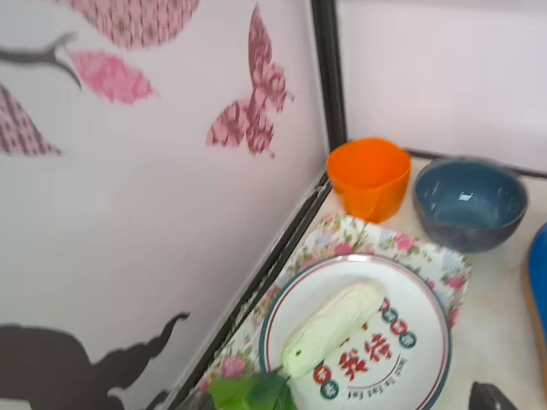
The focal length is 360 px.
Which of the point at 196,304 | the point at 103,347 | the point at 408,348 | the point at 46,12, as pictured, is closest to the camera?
the point at 46,12

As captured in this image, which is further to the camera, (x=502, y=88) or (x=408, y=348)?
(x=502, y=88)

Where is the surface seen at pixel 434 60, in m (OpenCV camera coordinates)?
(0.248, -0.206, 0.519)

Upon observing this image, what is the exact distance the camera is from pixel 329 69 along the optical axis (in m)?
0.589

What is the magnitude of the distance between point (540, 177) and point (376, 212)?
26.2cm

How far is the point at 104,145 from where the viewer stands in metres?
0.337

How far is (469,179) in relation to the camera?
1.489 ft

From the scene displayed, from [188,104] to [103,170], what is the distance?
10.9 cm

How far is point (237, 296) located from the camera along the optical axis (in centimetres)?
52.3

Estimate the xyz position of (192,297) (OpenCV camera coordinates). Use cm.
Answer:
(-9.3, 10.5, 46.1)

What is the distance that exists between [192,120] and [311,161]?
0.268 m

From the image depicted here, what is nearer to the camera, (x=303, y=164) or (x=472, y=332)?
(x=472, y=332)

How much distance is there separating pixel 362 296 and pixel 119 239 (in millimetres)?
240

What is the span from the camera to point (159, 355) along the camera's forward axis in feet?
1.427

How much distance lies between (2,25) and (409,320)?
40.1 cm

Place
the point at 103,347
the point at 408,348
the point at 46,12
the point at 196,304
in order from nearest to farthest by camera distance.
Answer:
1. the point at 46,12
2. the point at 408,348
3. the point at 103,347
4. the point at 196,304

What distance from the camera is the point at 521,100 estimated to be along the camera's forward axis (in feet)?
1.585

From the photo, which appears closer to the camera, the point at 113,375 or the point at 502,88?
the point at 113,375

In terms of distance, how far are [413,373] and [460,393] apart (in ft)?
0.154

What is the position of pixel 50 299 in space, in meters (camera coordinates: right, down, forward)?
(-0.174, 0.072, 0.327)

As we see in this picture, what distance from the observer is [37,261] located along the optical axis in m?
0.312

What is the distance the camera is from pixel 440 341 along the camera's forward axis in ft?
1.104

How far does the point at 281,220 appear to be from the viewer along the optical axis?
58.6cm
